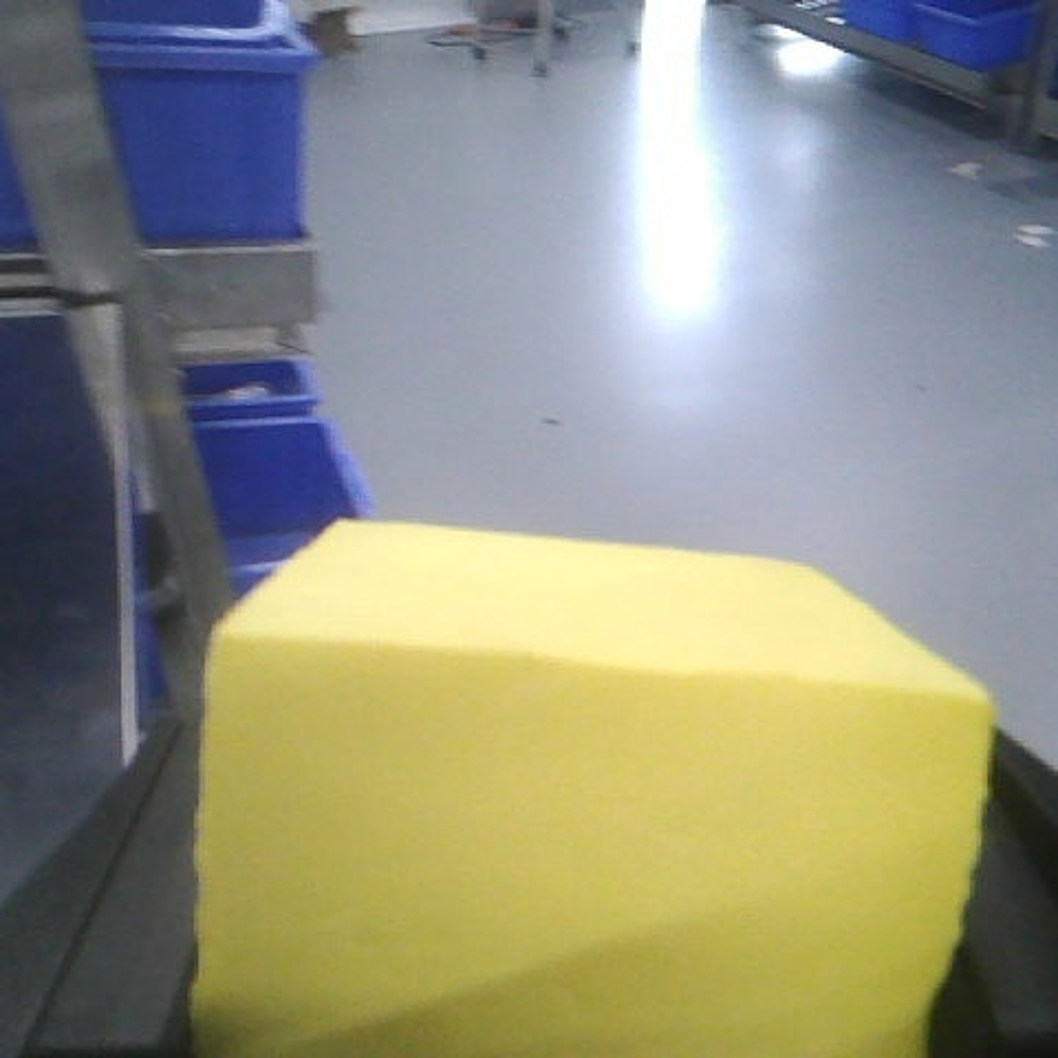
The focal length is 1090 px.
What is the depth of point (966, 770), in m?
0.079
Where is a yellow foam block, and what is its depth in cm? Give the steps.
Pixel: (589, 752)
Edge pixels: (201, 790), (986, 790)
Size in pixels = 986 - 201 = 785 px
True size ≈ 5.5 cm
Depth = focal length · true size / size in pixels = 1090 · 5.5 / 785 = 7.6 cm
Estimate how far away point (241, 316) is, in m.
0.925
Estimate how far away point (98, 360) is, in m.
0.783
